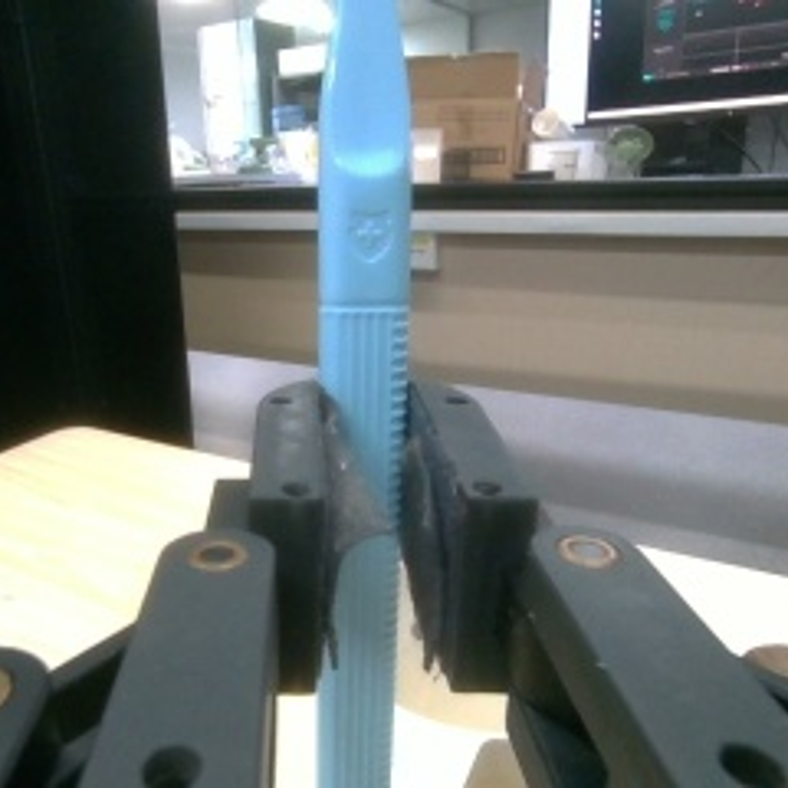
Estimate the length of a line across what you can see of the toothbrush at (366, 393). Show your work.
True size ~ 1.0 cm
Edge pixels: (326, 393), (405, 393)
Size in pixels = 405 - 326 = 79 px
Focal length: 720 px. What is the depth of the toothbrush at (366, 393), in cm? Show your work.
Depth = focal length * true size / size in pixels = 720 * 1.0 / 79 = 9.1 cm
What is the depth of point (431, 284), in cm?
135.9
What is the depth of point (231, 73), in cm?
315.0
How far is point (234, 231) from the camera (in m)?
1.560
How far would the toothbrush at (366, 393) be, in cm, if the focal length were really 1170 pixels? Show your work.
Depth = focal length * true size / size in pixels = 1170 * 1.0 / 79 = 14.8 cm
